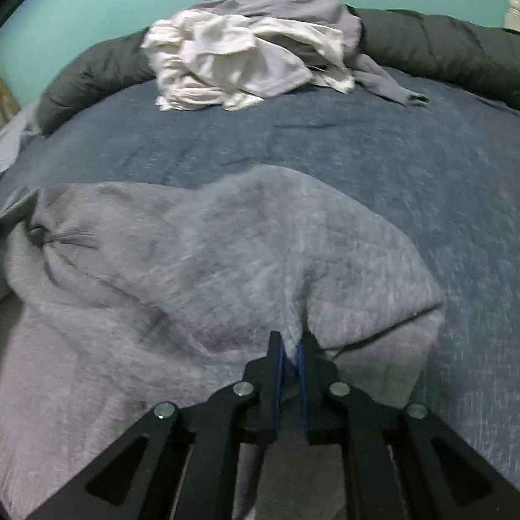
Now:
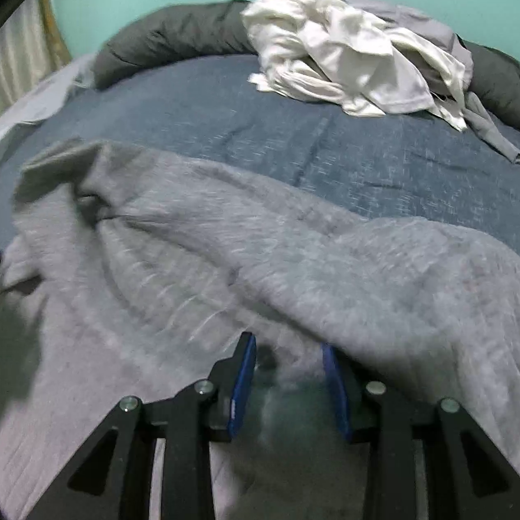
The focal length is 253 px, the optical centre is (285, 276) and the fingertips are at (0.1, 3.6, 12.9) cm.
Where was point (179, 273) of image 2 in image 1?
[89, 267]
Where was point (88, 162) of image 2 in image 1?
[33, 204]
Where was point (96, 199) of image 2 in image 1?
[41, 229]
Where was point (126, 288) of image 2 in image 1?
[66, 289]
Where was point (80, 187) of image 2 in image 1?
[30, 223]
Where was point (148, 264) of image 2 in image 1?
[73, 266]
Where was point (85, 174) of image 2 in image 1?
[32, 213]
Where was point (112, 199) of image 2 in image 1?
[49, 226]
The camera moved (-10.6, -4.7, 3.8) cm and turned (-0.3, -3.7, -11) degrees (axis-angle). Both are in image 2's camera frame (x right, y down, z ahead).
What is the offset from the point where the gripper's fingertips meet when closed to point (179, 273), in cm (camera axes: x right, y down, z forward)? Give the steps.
Match in image 1: (89, 267)
Lens distortion: too large to triangulate
Depth by eye ~ 15.6 cm
Right of the camera ~ -6.9 cm
Down from the camera ~ -0.2 cm
From the fingertips = (right, down, depth) - fingertips = (-6.9, -0.2, 15.6) - (0.1, 3.6, 12.9) = (-7.0, -3.8, 2.7) cm
Would the fingertips close on that exact spot? no
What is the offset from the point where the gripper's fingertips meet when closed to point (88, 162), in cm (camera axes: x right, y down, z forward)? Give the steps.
Match in image 1: (33, 204)
Lens distortion: too large to triangulate
Depth by eye ~ 17.6 cm
Right of the camera ~ -19.7 cm
Down from the camera ~ -11.4 cm
From the fingertips = (right, down, depth) - fingertips = (-19.7, -11.4, 17.6) - (0.1, 3.6, 12.9) = (-19.8, -15.0, 4.7) cm
Would the fingertips close on that exact spot? no
